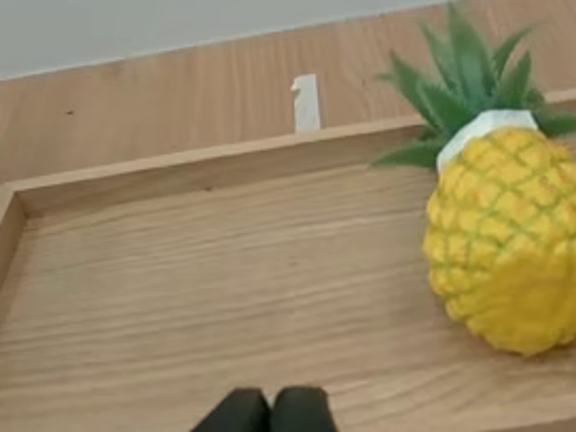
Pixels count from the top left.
<question>At what distance from the camera does the spot at x=20, y=293 appear in centimetres? No need to be exact.</question>
<answer>~33cm.</answer>
<question>distance from camera to the spot at x=505, y=310 in centimetres? No need to be exact.</question>
<answer>~23cm.</answer>
<question>Estimate depth: the spot at x=342, y=280. Answer in centimetres. No need to be exact.</question>
<answer>~29cm.</answer>
<question>closer to camera: the spot at x=259, y=365 or the spot at x=136, y=155?</question>
<answer>The spot at x=259, y=365.</answer>
<question>Compute the depth of the spot at x=39, y=100 in camera coordinates. Answer in centimetres. No need to be exact.</question>
<answer>~47cm.</answer>
